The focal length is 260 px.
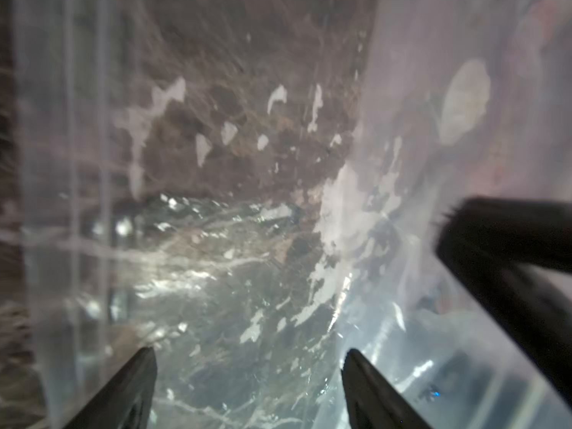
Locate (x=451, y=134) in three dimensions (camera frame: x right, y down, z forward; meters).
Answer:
(0.132, -0.061, 0.230)

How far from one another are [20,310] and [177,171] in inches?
2.62

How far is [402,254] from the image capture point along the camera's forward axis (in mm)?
251

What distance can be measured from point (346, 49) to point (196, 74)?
7.7 centimetres

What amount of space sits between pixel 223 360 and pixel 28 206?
0.388 ft

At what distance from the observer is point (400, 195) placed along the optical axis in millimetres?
209

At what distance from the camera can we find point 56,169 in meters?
0.07

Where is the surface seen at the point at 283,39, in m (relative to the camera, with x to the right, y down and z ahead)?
(-0.002, -0.065, 0.103)

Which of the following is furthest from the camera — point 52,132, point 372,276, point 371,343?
point 371,343

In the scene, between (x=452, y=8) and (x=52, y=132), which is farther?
(x=452, y=8)

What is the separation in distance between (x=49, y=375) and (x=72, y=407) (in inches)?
0.80

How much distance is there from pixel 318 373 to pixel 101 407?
0.659 ft

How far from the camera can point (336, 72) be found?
0.13 meters

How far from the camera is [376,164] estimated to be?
175 mm

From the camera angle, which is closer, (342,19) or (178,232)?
(178,232)

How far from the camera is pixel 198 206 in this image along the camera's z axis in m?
0.10

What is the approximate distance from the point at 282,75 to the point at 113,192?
0.259ft

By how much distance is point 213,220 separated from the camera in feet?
0.36

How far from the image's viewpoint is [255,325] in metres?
0.15

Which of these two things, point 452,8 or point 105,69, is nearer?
point 105,69

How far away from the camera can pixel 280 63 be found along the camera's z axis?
106 mm

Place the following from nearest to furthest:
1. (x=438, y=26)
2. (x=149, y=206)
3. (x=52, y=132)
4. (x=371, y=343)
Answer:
(x=52, y=132) < (x=149, y=206) < (x=438, y=26) < (x=371, y=343)

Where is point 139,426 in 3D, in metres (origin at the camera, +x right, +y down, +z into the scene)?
(-0.046, 0.063, 0.075)
